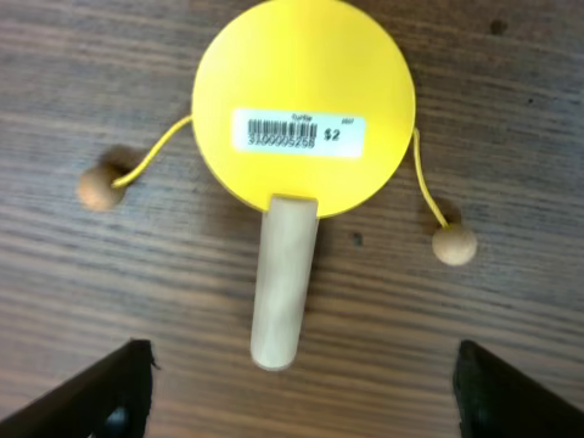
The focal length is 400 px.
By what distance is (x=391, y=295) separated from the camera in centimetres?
12.8

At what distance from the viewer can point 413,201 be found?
109mm

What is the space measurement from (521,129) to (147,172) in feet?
0.322

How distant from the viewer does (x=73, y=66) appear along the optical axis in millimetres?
94

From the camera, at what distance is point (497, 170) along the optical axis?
10.4 centimetres

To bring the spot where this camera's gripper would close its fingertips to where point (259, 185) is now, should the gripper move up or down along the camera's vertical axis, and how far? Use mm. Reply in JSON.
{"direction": "up", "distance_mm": 42}

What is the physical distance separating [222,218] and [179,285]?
0.100 ft

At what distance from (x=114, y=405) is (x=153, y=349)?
2.78 inches

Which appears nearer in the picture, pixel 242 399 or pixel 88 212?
pixel 88 212

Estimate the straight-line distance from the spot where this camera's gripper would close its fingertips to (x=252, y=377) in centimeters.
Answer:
6.7

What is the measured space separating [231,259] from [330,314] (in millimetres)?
39

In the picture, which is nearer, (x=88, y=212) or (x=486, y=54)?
(x=486, y=54)

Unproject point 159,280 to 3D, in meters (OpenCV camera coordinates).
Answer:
(-0.042, 0.020, 0.128)

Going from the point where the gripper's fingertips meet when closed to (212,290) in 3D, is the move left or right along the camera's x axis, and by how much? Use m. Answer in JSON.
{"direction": "left", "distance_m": 0.028}

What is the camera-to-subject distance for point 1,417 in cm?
17.4

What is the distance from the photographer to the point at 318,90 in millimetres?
85

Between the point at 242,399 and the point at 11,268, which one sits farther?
the point at 242,399

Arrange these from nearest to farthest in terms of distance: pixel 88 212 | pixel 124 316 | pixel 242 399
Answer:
pixel 88 212 → pixel 124 316 → pixel 242 399

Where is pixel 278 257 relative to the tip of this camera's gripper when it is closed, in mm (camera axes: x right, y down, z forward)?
(-6, -24, 9)

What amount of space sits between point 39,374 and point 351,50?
0.164 m

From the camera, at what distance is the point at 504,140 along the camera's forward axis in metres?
0.099

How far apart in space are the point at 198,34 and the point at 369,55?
0.126 ft

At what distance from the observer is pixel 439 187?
10.7cm

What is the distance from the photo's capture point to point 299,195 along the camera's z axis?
97 millimetres

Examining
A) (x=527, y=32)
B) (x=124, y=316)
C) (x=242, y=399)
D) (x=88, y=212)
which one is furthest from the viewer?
(x=242, y=399)

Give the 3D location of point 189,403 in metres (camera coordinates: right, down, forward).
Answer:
(-0.042, 0.076, 0.163)

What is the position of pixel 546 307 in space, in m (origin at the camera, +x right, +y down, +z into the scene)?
(0.086, 0.030, 0.129)
